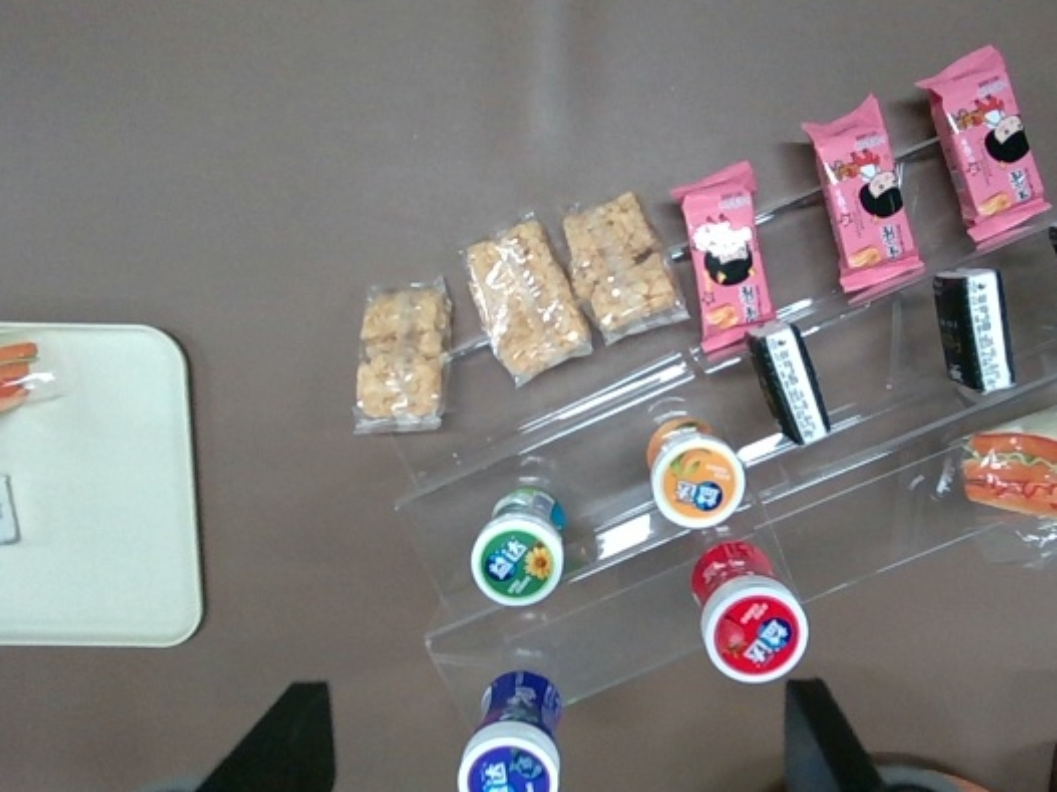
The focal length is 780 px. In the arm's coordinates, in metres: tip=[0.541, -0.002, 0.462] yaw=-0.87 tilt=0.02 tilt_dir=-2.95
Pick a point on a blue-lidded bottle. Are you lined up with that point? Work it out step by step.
Blue-lidded bottle: at (510, 766)
Going straight down, the gripper lands at: (610, 404)
Offset right in the picture ≈ -0.052 m
Offset up in the picture ≈ -0.168 m
Picture right, in the arm's axes = (cos(yaw), sin(yaw)) = (cos(-0.87), sin(-0.87)) = (0.645, -0.764)
Picture up, in the arm's axes = (-sin(yaw), cos(yaw)) = (0.764, 0.645)
Move = offset right × picture right + offset up × picture up = -0.052 × (0.645, -0.764) + (-0.168) × (0.764, 0.645) = (-0.162, -0.069) m
New position = tip + move = (0.541, -0.002) + (-0.162, -0.069) = (0.379, -0.071) m
Distance to move = √((-0.162)² + (-0.069)²) = 0.176 m
Lined up (within 0.02 m)? 0.176 ≥ 0.02, so no
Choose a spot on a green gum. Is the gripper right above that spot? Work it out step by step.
Green gum: at (518, 550)
Going straight down, the gripper lands at: (610, 404)
Offset right in the picture ≈ -0.053 m
Offset up in the picture ≈ -0.066 m
Picture right, in the arm's axes = (cos(yaw), sin(yaw)) = (cos(-0.87), sin(-0.87)) = (0.645, -0.764)
Picture up, in the arm's axes = (-sin(yaw), cos(yaw)) = (0.764, 0.645)
Move = offset right × picture right + offset up × picture up = -0.053 × (0.645, -0.764) + (-0.066) × (0.764, 0.645) = (-0.085, -0.002) m
New position = tip + move = (0.541, -0.002) + (-0.085, -0.002) = (0.456, -0.004) m
Distance to move = √((-0.085)² + (-0.002)²) = 0.085 m
Lined up (within 0.02 m)? 0.085 ≥ 0.02, so no
